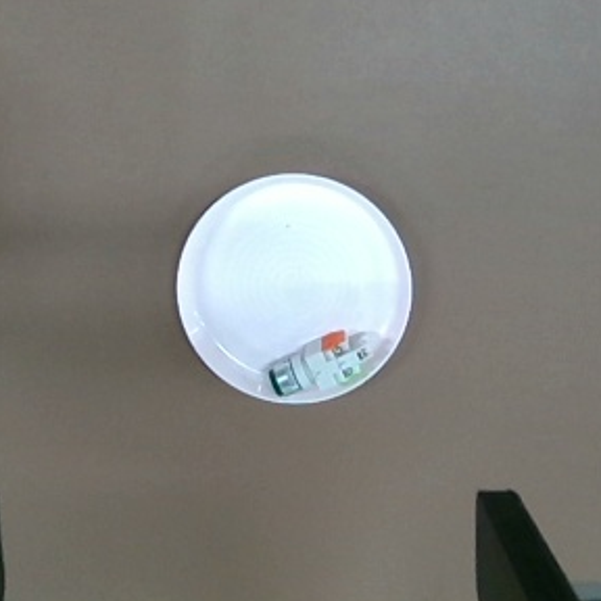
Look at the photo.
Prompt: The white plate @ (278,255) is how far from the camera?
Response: 640 millimeters

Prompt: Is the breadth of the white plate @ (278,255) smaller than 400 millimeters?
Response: yes

